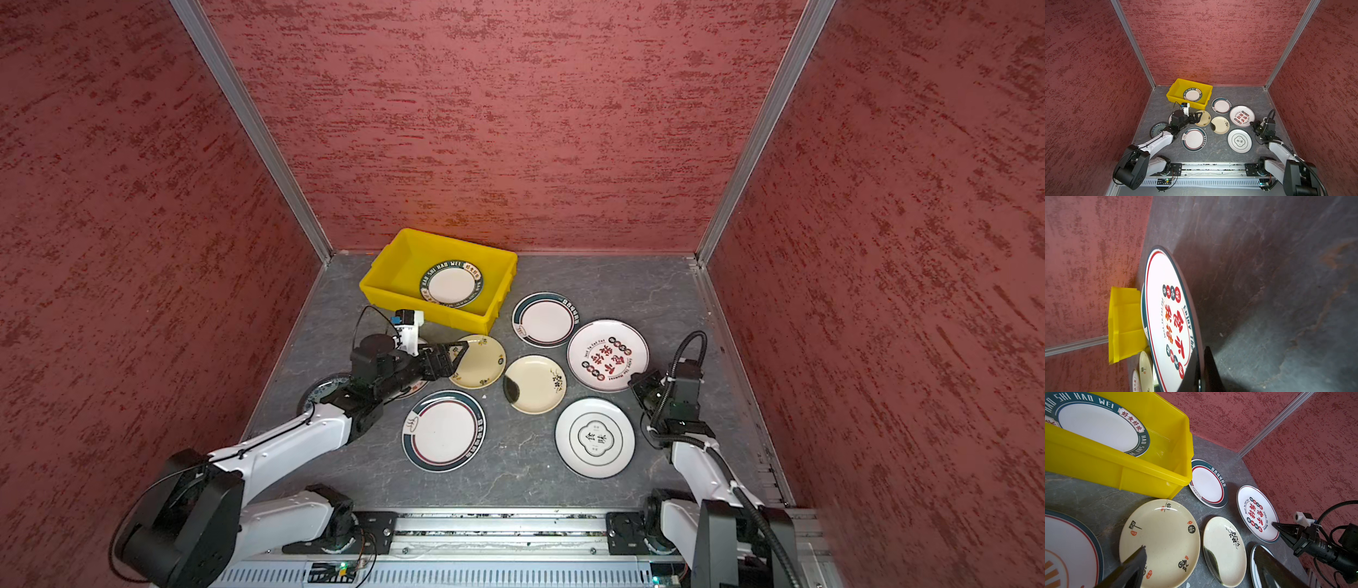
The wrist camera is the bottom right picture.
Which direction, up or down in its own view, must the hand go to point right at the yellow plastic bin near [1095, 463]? Up.
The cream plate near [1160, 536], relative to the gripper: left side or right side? Left.
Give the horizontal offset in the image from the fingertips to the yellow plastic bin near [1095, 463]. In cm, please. 15.2 cm to the left.
